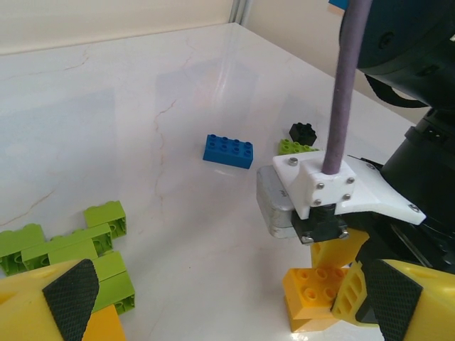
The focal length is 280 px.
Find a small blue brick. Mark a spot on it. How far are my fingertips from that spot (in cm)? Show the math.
Where the fingertips would meet: pixel (232, 274), depth ≈ 9.4 cm
Small blue brick: pixel (225, 150), depth ≈ 35.9 cm
Ahead = object depth − fingertip depth = 35.9 − 9.4 = 26.5 cm
Right of the fingertips ≈ -0.5 cm
Down from the fingertips ≈ -5.9 cm
Straight-line distance = √(ahead² + right² + down²) = √(26.5² + (-0.5)² + (-5.9)²) = 27.2 cm
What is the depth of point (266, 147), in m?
0.42
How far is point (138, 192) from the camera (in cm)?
30.8
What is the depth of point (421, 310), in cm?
6.9
